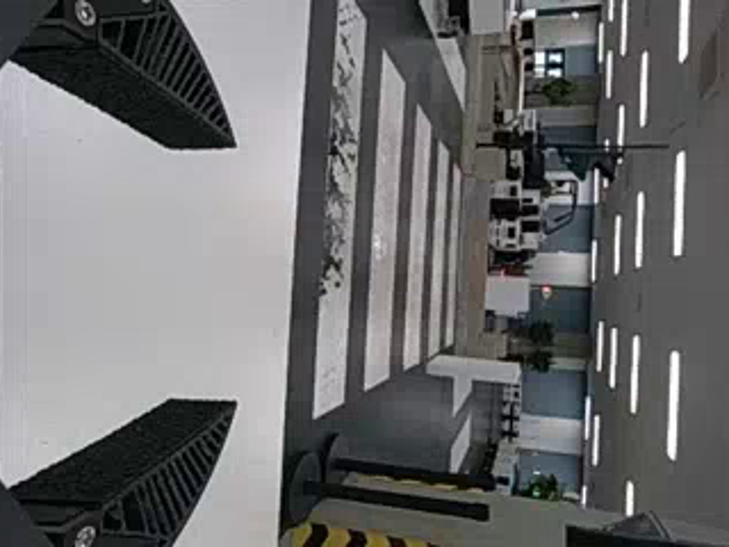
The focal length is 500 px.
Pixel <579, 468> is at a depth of 12.5 meters.
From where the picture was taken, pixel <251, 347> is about 0.6 meters away.
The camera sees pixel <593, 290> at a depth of 12.6 meters.
